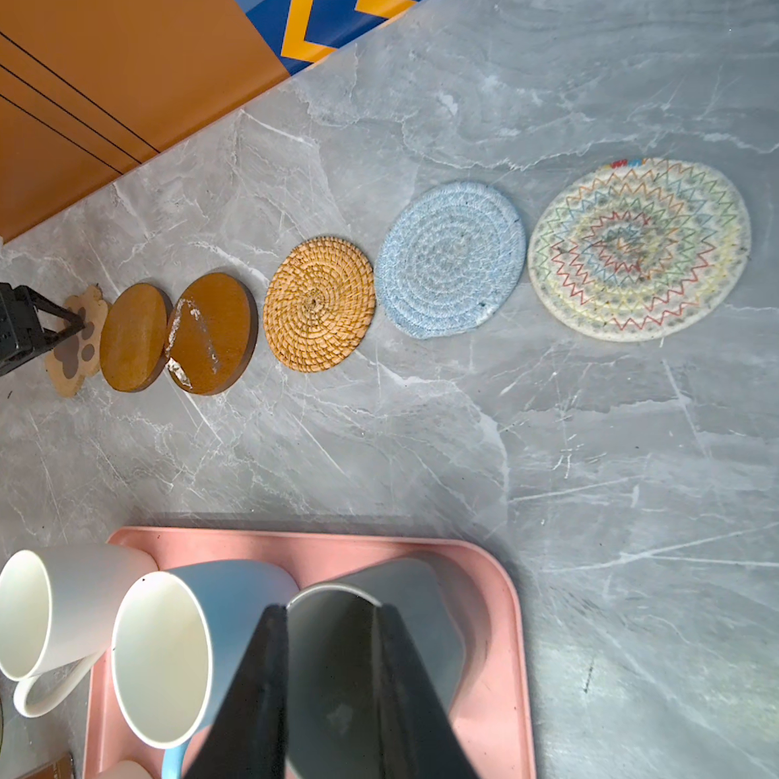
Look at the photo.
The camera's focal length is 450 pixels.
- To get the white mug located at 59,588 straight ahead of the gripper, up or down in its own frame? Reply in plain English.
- In the tool frame, the vertical direction toward the white mug located at 59,588 is down.
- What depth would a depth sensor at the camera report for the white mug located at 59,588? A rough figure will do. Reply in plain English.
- The range from the camera to the white mug located at 59,588 is 31 centimetres.
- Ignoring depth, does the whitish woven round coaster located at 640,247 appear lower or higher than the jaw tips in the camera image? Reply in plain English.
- The whitish woven round coaster located at 640,247 is higher in the camera image.
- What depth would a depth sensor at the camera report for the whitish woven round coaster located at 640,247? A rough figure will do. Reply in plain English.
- The range from the camera to the whitish woven round coaster located at 640,247 is 25 centimetres.
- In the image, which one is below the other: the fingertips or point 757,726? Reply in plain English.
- Point 757,726 appears below the fingertips in the image.
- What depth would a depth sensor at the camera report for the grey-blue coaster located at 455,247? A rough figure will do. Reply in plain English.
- The range from the camera to the grey-blue coaster located at 455,247 is 31 centimetres.
